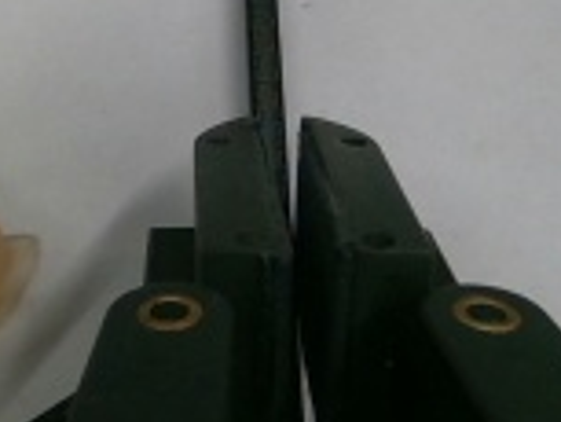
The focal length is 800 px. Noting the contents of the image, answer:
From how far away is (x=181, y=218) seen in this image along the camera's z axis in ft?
0.361

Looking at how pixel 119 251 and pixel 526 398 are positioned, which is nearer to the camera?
pixel 526 398

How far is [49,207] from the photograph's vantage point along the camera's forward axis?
0.112 metres

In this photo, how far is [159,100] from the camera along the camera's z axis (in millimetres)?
122

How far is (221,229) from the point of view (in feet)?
0.262

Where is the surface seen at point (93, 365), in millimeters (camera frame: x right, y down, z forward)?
(-15, 12, 65)

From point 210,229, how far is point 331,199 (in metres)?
0.014

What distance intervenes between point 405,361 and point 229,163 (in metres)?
0.030

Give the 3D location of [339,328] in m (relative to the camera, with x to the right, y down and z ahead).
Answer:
(0.005, 0.011, 0.079)

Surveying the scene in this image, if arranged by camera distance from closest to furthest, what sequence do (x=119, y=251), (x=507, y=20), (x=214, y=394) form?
(x=214, y=394), (x=119, y=251), (x=507, y=20)

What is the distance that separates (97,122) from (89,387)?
64 millimetres

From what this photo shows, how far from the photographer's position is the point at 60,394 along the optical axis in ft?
0.336

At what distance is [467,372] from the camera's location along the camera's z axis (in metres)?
0.067

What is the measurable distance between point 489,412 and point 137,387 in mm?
27

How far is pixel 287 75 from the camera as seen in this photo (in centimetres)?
12.6

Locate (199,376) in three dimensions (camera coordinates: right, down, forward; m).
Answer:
(-0.007, 0.013, 0.064)

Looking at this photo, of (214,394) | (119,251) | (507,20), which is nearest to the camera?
(214,394)

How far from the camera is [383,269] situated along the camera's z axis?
0.076m

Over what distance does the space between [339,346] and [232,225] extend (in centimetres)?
1.6

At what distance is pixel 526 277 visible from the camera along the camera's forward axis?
11.8 centimetres
